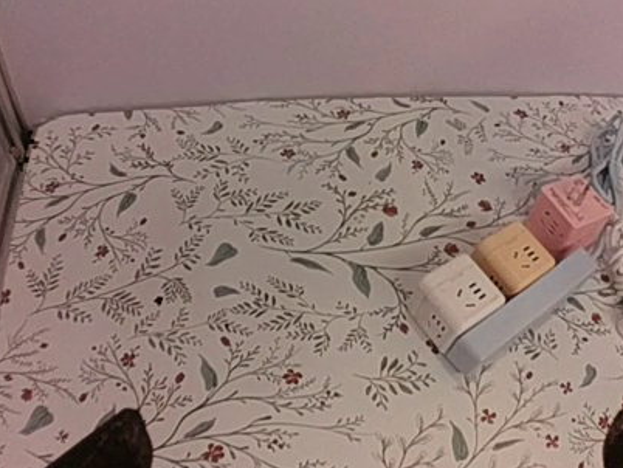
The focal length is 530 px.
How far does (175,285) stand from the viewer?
1.539 ft

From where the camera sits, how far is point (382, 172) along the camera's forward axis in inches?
22.13

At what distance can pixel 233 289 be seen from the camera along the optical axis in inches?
18.58

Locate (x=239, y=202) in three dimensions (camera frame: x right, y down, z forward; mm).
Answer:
(-72, -31, 527)

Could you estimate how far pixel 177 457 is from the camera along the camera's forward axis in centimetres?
38.2

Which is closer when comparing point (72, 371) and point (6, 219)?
point (72, 371)

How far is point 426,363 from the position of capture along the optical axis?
0.44 m

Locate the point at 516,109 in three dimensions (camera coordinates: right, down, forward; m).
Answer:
(0.269, -0.162, 0.644)

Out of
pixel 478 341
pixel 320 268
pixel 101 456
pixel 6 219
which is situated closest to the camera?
pixel 101 456

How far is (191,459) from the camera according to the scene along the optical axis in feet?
1.26

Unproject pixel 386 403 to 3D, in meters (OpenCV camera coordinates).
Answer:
(0.059, 0.141, 0.419)

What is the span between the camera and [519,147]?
0.60m

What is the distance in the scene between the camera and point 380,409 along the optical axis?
41.6cm

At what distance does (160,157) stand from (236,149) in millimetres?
84

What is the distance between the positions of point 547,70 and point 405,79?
0.670 ft

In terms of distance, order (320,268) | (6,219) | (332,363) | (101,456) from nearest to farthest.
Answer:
(101,456)
(332,363)
(320,268)
(6,219)

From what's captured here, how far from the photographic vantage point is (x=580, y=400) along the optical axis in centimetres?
42.1

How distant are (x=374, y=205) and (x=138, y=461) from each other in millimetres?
457

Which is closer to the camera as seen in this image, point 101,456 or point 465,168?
point 101,456

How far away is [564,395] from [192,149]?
449mm

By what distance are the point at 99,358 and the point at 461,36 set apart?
514mm

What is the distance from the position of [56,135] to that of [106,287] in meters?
0.21

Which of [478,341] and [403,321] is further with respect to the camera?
[403,321]
